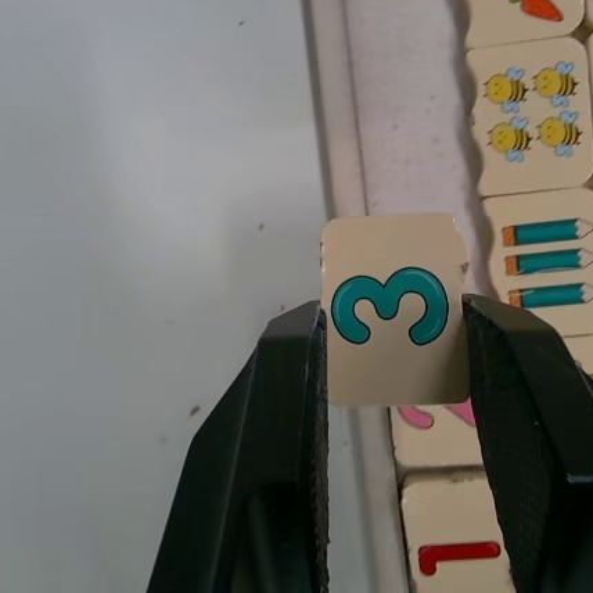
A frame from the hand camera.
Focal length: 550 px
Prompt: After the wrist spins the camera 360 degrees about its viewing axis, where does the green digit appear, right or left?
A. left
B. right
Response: B.

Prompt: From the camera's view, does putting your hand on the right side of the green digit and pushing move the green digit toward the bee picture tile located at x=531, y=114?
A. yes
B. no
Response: B.

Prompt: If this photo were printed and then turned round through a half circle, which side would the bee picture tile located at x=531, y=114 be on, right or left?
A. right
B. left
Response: B.

